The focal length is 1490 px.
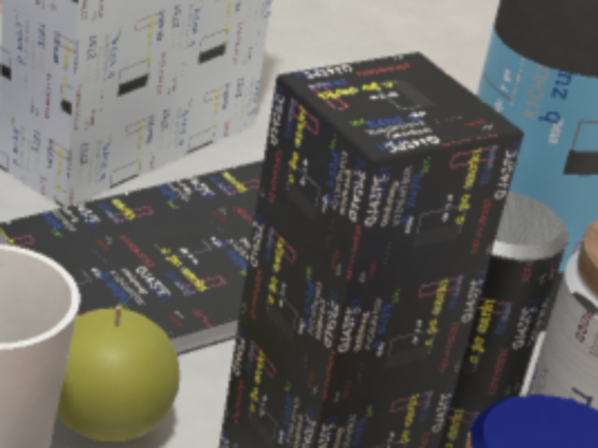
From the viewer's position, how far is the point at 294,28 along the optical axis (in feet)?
3.725

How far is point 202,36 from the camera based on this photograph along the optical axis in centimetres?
91.4

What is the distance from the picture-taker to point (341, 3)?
1.183 meters

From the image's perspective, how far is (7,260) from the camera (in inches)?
25.54

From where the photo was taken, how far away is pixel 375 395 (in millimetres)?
625

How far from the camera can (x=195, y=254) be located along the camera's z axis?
2.748ft
